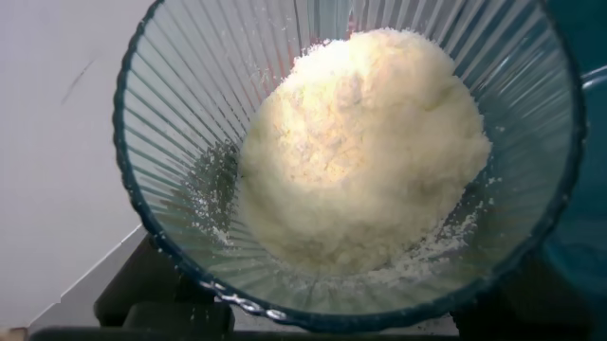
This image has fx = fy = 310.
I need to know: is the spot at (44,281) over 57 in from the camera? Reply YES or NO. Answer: NO
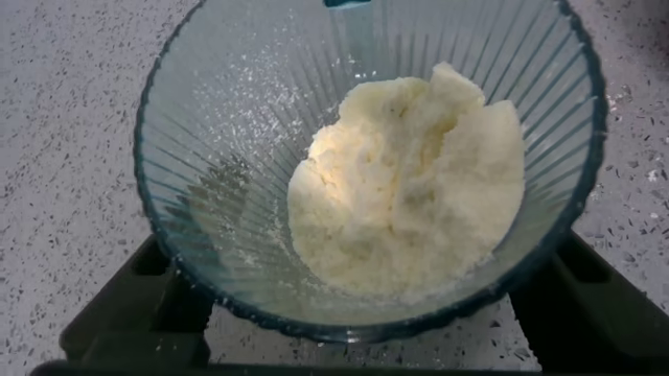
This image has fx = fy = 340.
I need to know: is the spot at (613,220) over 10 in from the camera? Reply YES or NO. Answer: NO
